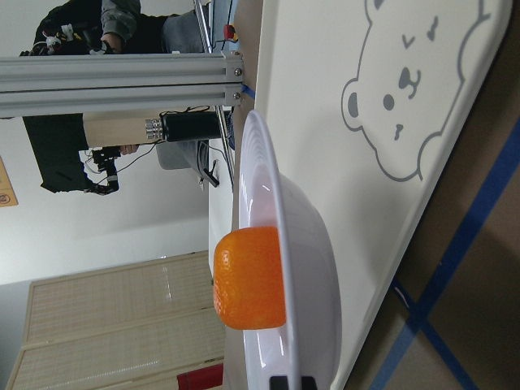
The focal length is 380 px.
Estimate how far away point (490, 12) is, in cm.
15.4
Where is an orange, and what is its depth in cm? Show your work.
Pixel: (248, 283)
Opposite edges: (243, 229), (251, 329)
Apparent size = √((251 - 243)² + (329 - 229)²) = 100 px
Actual size ≈ 5.2 cm
Distance from the camera = focal length × actual size / apparent size = 380 × 5.2 / 100 = 19.8 cm
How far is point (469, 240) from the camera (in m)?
0.182
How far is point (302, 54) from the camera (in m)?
0.324
